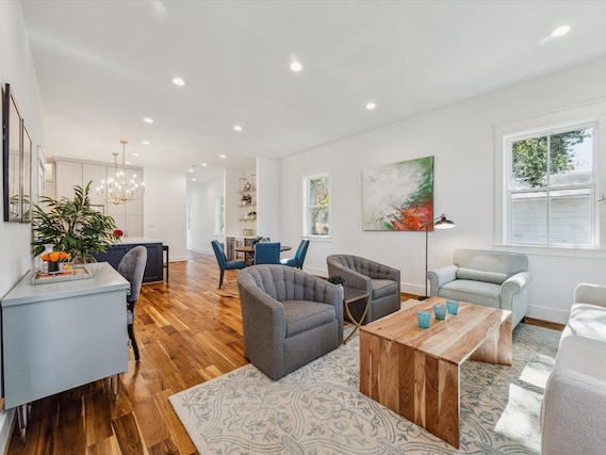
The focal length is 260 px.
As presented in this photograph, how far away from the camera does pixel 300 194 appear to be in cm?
645

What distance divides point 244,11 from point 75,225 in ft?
7.90

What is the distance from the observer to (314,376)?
2091mm

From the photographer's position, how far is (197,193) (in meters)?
11.4

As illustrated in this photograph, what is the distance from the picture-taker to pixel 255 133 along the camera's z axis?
5134 mm

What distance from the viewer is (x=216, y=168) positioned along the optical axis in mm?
8308

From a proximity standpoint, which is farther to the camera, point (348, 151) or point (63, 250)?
point (348, 151)

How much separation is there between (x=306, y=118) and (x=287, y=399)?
399 centimetres

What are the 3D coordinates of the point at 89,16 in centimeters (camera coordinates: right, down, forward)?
(-178, -177, 229)

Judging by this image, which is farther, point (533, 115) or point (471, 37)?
point (533, 115)

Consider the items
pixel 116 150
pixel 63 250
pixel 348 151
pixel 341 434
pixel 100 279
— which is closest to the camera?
pixel 341 434

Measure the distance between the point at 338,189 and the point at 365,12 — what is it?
3.53 meters

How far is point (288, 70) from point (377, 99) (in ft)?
4.60

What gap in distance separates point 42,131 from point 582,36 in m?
6.37

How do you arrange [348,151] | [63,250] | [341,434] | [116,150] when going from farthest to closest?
[116,150]
[348,151]
[63,250]
[341,434]

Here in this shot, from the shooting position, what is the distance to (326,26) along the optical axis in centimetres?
233

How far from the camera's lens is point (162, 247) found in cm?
553

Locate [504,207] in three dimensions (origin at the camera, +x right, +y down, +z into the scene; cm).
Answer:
(269, -27, 335)

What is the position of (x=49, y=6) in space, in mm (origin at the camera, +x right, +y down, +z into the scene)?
(-2038, -1781, 2218)

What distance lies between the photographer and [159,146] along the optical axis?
596 centimetres

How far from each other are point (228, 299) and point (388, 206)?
10.3ft

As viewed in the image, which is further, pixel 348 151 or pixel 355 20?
pixel 348 151

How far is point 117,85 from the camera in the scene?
11.2ft
